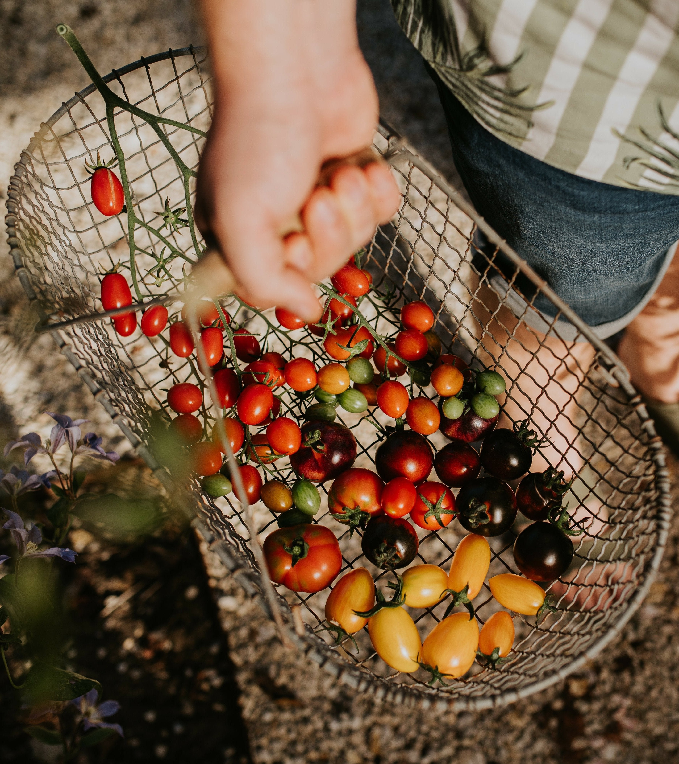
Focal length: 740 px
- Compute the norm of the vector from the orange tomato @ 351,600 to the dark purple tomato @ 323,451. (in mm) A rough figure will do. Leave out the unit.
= 105
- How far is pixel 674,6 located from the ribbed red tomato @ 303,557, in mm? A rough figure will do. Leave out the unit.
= 369
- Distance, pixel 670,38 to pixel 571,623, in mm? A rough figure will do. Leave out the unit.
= 358
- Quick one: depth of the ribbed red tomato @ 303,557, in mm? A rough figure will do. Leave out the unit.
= 481
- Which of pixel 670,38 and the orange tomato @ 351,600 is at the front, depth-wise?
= pixel 670,38
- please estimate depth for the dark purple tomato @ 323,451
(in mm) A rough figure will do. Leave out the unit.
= 524
